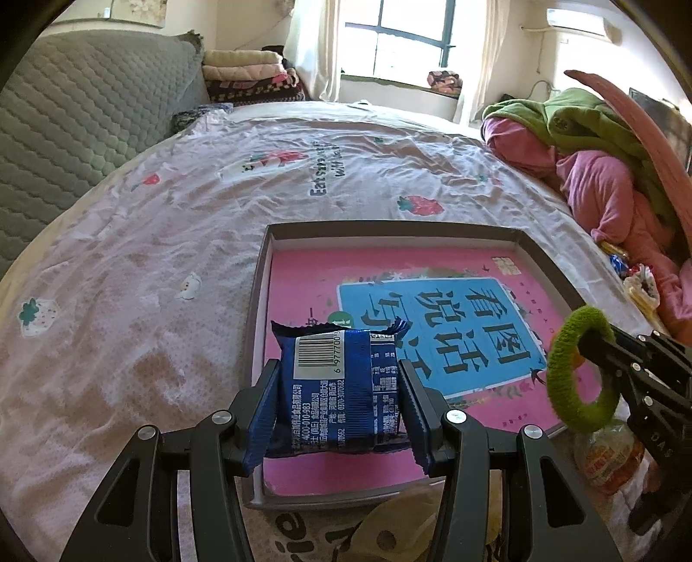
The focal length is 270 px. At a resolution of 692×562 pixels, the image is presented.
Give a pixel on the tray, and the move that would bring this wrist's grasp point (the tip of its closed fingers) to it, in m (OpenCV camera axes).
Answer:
[259,276], offset (-0.063, -0.050, 0.068)

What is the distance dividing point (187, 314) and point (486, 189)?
52.7 centimetres

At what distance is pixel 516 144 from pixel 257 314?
0.94 metres

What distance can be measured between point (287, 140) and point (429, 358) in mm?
551

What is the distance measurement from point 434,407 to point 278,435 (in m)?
0.06

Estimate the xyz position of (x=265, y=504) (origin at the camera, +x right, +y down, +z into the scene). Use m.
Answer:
(-0.034, 0.092, 0.088)

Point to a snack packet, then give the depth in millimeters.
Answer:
(333,380), 103 millimeters

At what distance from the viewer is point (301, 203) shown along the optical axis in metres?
0.33

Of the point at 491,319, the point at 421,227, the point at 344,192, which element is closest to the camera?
the point at 491,319

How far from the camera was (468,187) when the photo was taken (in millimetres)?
434

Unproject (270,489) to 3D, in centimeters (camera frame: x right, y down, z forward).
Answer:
(-3.8, 10.4, 11.2)

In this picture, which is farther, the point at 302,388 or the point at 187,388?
the point at 187,388

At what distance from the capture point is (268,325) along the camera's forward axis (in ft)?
0.64

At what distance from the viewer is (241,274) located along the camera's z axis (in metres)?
0.23

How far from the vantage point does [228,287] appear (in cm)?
21.6

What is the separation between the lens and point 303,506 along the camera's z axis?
0.292 ft

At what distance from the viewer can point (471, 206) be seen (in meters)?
0.38

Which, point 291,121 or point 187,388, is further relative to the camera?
point 291,121

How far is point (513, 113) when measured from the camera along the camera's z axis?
0.64 meters
